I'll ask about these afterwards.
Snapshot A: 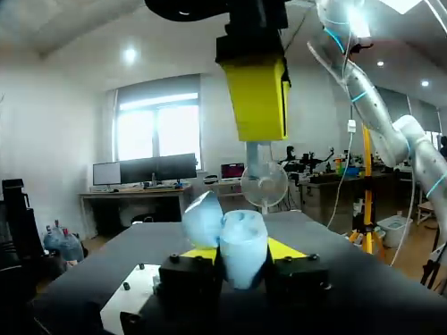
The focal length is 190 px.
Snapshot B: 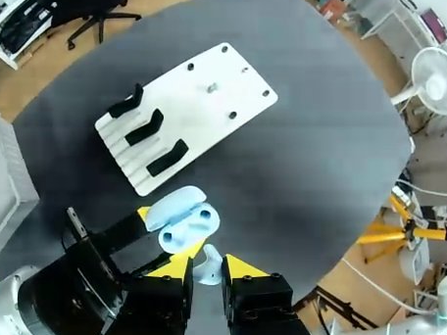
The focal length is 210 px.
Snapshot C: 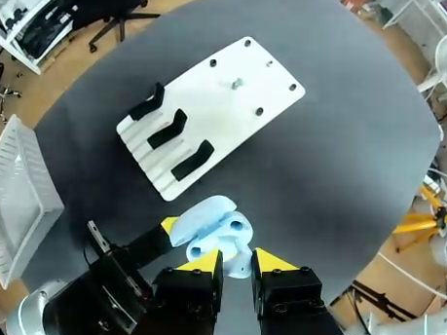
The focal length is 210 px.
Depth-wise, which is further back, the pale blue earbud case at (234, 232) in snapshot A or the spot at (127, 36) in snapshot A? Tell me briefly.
The spot at (127, 36) in snapshot A sits farther back.

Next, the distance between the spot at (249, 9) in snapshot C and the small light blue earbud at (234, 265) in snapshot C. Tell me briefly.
It comes to 0.49 m.

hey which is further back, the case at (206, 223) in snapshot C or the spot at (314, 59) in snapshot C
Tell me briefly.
The spot at (314, 59) in snapshot C is further away.

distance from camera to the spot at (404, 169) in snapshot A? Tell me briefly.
1.52 m from the camera.

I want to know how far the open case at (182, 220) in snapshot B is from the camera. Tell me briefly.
0.15 m or so.

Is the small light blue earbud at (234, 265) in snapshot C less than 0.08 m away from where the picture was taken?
Nope

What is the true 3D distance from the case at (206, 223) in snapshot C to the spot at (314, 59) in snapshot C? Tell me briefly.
Estimated: 0.38 m.

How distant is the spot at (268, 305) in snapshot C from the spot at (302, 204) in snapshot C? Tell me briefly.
Roughly 0.27 m.

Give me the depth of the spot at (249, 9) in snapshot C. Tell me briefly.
It's 0.36 m away.

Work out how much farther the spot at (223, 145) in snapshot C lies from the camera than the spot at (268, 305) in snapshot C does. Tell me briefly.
0.25 m behind.

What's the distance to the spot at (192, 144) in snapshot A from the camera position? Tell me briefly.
About 2.88 m from the camera.

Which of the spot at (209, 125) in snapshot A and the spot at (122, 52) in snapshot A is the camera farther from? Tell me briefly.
I think the spot at (209, 125) in snapshot A.

